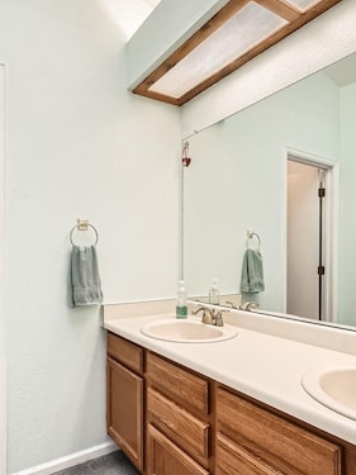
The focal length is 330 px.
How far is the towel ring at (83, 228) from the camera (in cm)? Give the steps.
Opposite edges: (68, 235), (99, 235)
True size ≈ 16.6 cm
Apparent size = 99 - 68 = 31 px
Depth = focal length × true size / apparent size = 330 × 16.6 / 31 = 176.7 cm
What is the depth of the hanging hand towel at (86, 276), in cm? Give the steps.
Opposite edges: (82, 245), (87, 306)
True size ≈ 32.3 cm
Apparent size = √((87 - 82)² + (306 - 245)²) = 61 px
Depth = focal length × true size / apparent size = 330 × 32.3 / 61 = 174.7 cm
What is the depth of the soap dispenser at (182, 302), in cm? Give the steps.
Opposite edges: (181, 280), (181, 318)
True size ≈ 22.3 cm
Apparent size = 318 - 280 = 38 px
Depth = focal length × true size / apparent size = 330 × 22.3 / 38 = 193.7 cm
